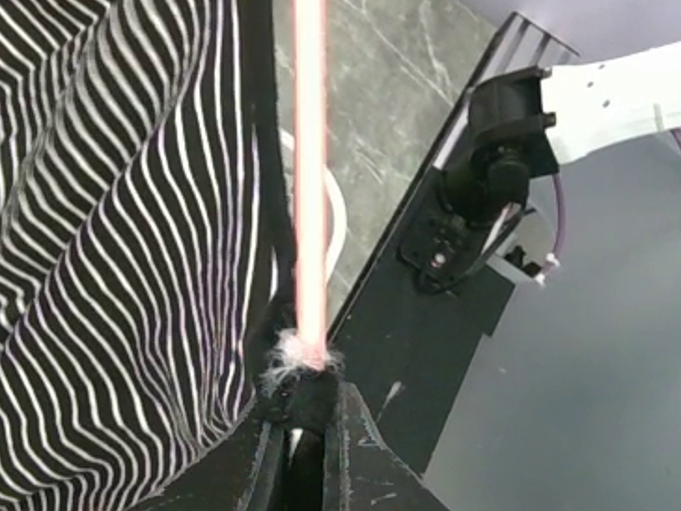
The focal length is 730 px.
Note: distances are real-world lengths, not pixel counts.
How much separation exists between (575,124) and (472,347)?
0.681 feet

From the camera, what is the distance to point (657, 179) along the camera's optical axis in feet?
2.741

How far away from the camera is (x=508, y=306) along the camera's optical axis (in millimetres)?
678

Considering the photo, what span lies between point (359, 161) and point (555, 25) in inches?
13.48

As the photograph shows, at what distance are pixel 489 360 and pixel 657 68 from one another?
0.272 m

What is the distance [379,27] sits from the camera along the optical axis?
78.8 centimetres

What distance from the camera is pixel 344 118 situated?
0.713 m

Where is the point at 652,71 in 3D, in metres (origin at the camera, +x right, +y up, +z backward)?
(0.228, 0.134, -0.540)

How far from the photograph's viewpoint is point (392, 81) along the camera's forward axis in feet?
2.492

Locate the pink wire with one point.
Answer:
(306, 101)

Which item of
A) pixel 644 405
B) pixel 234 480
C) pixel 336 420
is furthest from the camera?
pixel 644 405

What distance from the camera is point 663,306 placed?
0.750 metres

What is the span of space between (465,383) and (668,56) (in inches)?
11.79

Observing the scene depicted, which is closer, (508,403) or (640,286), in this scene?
(508,403)

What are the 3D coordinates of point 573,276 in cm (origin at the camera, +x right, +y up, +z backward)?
(23.2, -2.2, -72.5)

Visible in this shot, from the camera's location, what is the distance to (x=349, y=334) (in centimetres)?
60.5

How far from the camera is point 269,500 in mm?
85
